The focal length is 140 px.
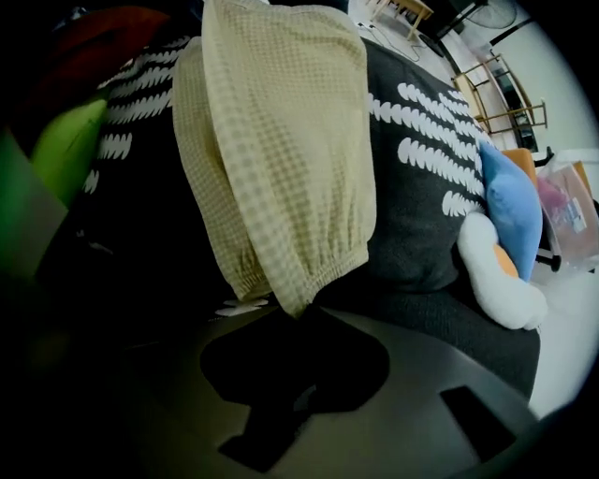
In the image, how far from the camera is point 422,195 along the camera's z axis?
170mm

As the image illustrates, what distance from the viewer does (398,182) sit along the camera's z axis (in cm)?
16.7

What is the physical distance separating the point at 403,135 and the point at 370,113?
0.061 metres

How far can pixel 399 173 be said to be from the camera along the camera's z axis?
16.6 cm

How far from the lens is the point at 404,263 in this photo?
17.5cm

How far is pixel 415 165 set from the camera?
164 millimetres

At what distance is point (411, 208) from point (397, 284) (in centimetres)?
11.4

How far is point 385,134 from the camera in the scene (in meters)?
0.159

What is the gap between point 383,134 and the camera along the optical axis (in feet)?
0.521

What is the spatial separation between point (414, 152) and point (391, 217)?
0.114 meters

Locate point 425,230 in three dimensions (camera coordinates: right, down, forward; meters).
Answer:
(0.193, -0.010, 0.174)

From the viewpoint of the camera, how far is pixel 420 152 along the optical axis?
16.0 cm

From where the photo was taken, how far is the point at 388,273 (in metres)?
0.176

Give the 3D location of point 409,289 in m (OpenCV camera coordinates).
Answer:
(0.166, 0.080, 0.174)

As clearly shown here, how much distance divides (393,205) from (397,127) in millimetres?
125

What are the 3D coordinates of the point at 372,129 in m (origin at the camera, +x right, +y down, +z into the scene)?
(0.103, -0.152, 0.158)
